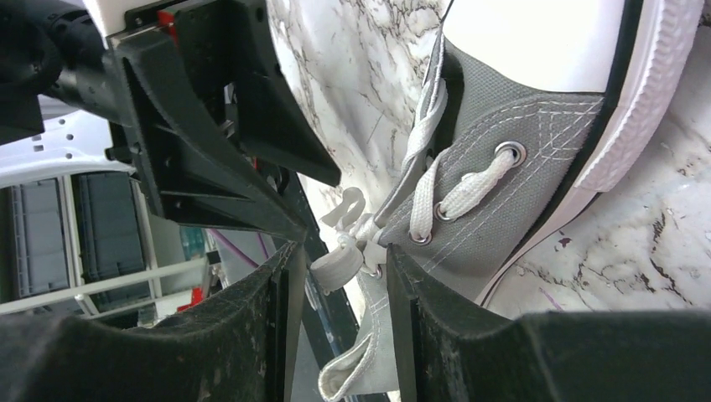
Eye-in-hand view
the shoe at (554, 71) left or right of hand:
right
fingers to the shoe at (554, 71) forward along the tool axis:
12 mm
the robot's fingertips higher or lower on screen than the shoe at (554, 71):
lower
